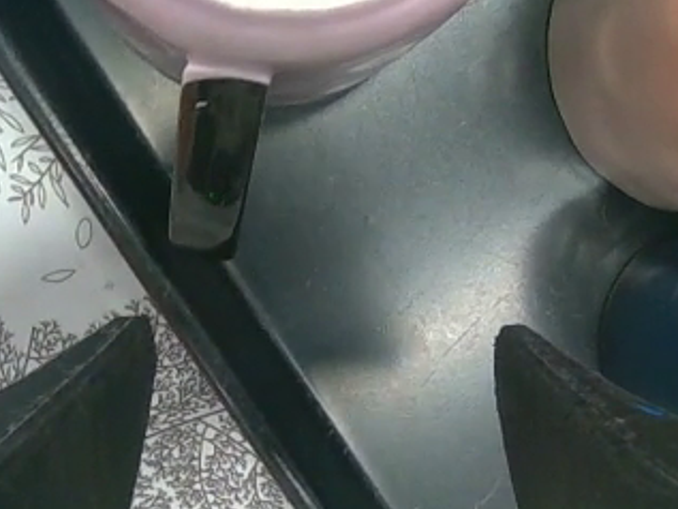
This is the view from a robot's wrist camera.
> What's the depth to the spot at [510, 163]? Give it in inches.
8.4 in
> Tell me: the spot at [144, 16] or the spot at [418, 422], which is nearer the camera?
the spot at [144, 16]
> Distance, the spot at [206, 148] to the spot at [510, 163]? Give it in inches.
3.9 in
> Tell me the distance from the viewpoint to the spot at [206, 148]. Give it in inches.
5.5 in
> How far off is the spot at [328, 189] from whoever took this picture? Give it in inches.
8.2 in
> please estimate depth for the spot at [565, 456]
Give it in inches.
4.2 in
